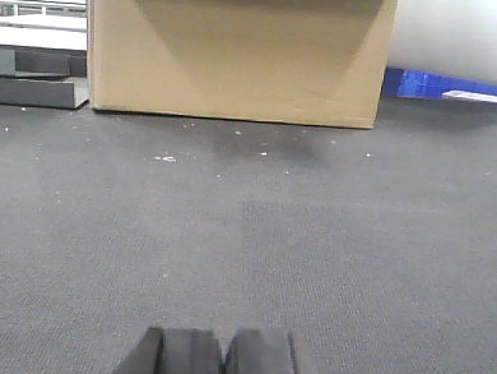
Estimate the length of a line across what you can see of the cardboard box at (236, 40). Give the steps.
True size ≈ 43.0 cm
Opposite edges: (91, 39), (388, 43)
Size in pixels = √((388 − 91)² + (43 − 39)²) = 297 px
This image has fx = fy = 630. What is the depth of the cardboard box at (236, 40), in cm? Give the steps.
Depth = focal length × true size ÷ size in pixels = 630 × 43.0 ÷ 297 = 91.2 cm
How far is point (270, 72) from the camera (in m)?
0.924
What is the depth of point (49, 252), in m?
0.479
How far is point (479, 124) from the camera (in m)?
1.054
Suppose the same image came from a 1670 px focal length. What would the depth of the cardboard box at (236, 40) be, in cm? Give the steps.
Depth = focal length × true size ÷ size in pixels = 1670 × 43.0 ÷ 297 = 241.8 cm
